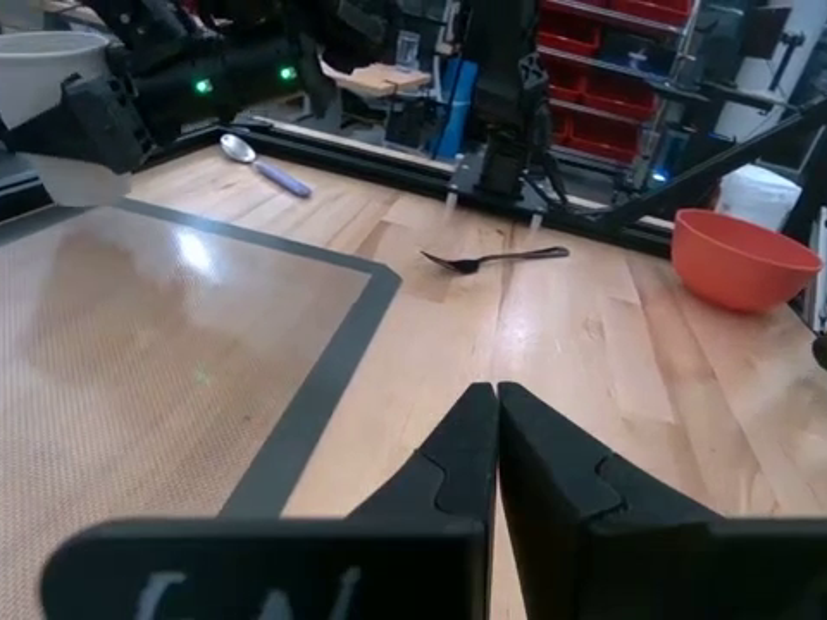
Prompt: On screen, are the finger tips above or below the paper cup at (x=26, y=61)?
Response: below

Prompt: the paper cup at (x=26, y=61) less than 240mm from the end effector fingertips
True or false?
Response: false

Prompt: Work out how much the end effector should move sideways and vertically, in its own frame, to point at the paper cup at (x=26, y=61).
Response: 274mm left / 87mm up

